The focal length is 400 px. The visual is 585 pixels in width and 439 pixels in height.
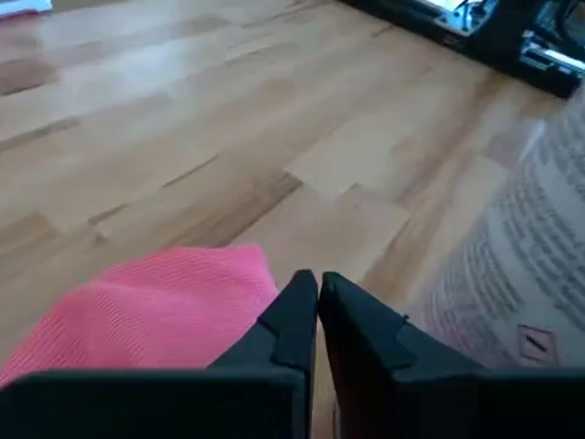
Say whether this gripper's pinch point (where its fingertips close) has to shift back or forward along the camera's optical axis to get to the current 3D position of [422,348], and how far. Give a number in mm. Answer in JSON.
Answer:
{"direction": "back", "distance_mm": 45}

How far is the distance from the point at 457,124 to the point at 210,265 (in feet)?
1.06

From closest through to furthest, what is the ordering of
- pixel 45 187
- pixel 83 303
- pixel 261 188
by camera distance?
pixel 83 303
pixel 45 187
pixel 261 188

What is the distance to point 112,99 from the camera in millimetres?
294

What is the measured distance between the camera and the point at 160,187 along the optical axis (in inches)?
9.55

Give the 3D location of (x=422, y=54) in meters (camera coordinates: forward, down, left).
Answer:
(0.518, -0.216, -0.170)

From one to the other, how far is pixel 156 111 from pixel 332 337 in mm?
258

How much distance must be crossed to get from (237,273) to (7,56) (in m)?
0.28

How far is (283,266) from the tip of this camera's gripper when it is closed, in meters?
0.11

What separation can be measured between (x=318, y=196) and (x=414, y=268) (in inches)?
3.08

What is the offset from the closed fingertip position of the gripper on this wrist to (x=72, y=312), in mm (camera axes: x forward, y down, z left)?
(36, 15, 91)

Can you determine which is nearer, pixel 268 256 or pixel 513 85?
pixel 268 256

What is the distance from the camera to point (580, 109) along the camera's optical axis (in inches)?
3.33

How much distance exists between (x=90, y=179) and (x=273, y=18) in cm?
34.9

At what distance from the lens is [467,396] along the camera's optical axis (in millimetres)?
38

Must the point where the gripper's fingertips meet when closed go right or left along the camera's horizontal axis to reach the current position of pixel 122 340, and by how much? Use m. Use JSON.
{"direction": "left", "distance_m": 0.068}

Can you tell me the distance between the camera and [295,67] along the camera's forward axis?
1.319 feet

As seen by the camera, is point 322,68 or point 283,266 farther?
point 322,68

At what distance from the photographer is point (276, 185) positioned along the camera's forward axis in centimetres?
26.9

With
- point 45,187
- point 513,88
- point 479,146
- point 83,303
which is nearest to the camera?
point 83,303

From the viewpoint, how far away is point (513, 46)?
503mm

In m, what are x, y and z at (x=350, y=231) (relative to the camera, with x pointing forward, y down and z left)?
(0.255, 0.007, -0.037)

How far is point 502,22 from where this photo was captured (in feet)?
1.62

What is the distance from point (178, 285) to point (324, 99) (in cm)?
26.2

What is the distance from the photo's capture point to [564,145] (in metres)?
0.09

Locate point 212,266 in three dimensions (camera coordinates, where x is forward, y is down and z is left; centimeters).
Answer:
(17.3, 2.1, 3.5)

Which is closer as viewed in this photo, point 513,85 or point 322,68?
point 322,68
